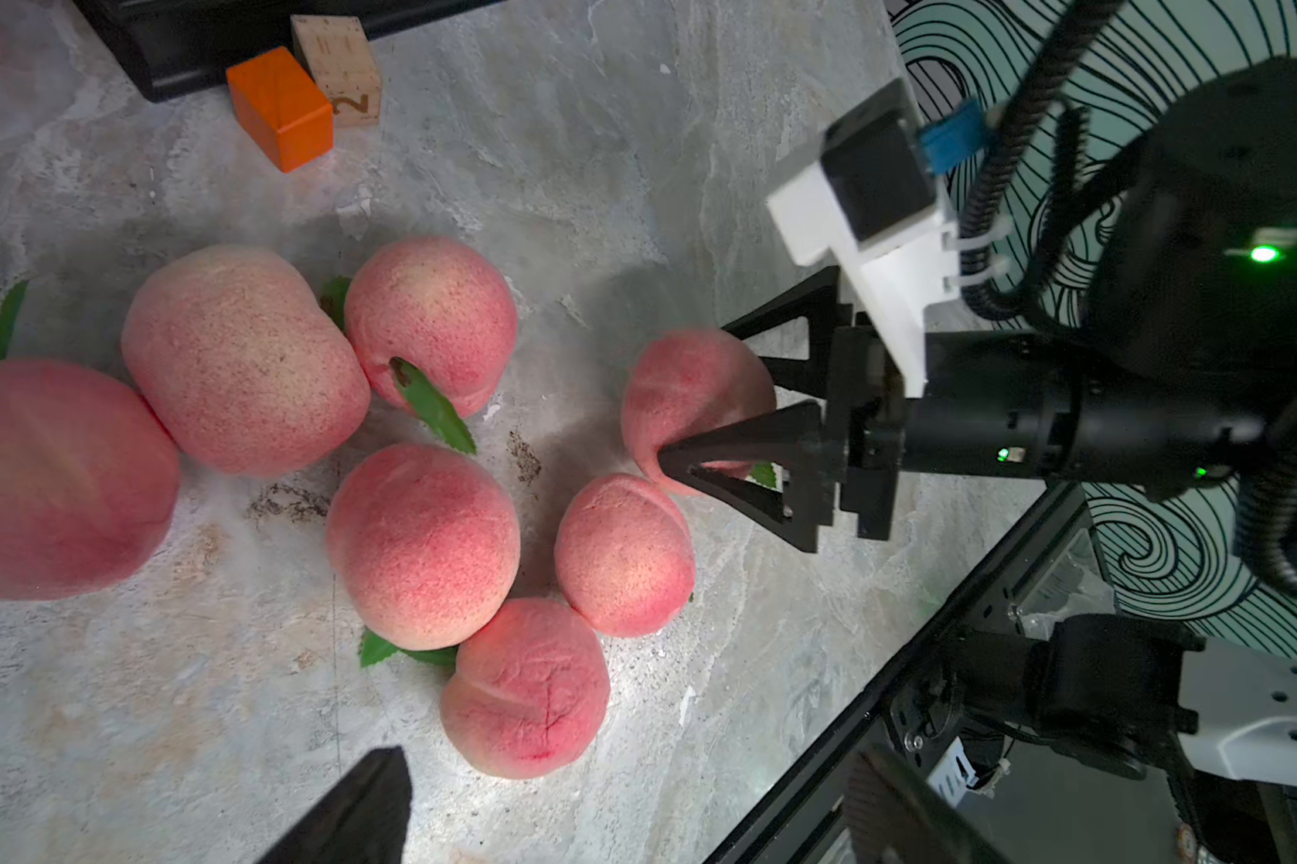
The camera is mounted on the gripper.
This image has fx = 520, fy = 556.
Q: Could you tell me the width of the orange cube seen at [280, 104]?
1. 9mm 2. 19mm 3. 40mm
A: 3. 40mm
